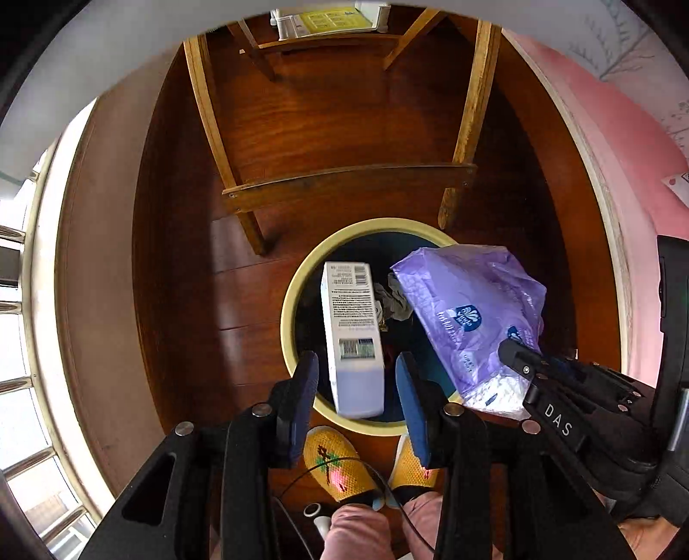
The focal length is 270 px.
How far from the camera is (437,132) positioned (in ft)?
2.112

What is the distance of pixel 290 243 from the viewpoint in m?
0.601

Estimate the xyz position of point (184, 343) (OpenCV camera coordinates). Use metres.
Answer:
(-0.439, 0.127, 0.582)

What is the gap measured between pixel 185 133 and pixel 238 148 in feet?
0.804

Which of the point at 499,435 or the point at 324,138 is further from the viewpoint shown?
the point at 324,138

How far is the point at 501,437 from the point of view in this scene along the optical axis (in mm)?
66

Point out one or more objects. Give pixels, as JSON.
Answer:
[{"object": "round bin", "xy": [290, 302]}, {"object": "pink wall", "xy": [625, 142]}, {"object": "white printed carton", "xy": [351, 328]}, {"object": "crossbar", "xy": [349, 183]}, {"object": "white railing", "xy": [17, 302]}]

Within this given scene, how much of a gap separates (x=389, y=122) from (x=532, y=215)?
481 mm

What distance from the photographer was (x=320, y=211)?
60.7 centimetres

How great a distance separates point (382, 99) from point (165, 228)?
729 millimetres

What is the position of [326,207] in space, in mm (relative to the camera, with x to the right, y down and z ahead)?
(-64, -206, 608)

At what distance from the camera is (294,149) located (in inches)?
24.17

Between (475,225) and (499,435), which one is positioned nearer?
(499,435)

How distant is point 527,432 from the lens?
0.206 ft

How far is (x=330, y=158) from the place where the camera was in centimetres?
61.9

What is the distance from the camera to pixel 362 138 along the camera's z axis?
628mm

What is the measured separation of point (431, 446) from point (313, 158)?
0.686m
